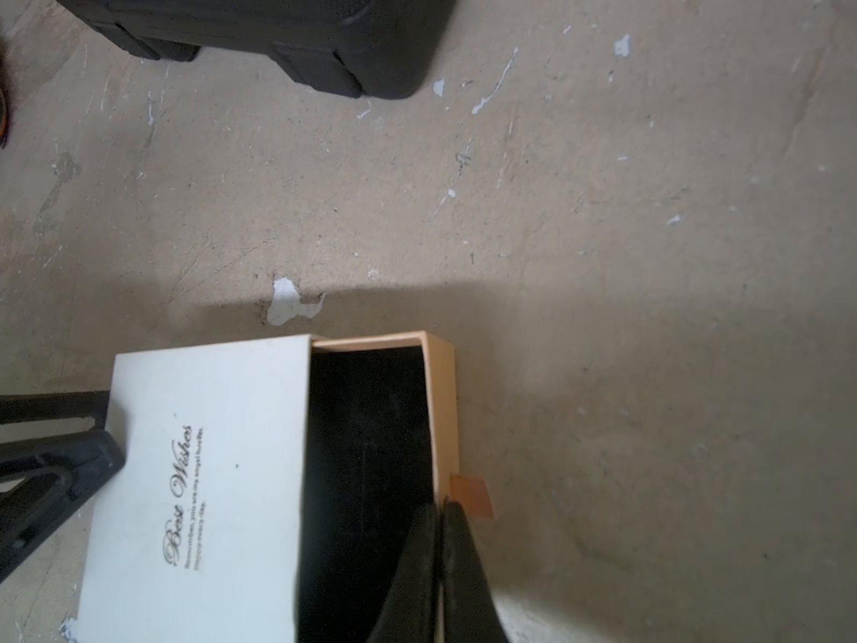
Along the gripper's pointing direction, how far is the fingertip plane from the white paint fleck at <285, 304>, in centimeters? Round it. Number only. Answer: 9
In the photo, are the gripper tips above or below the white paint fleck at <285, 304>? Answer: below
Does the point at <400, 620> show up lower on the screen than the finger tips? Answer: yes
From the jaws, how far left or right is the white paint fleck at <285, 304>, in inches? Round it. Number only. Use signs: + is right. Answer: -3
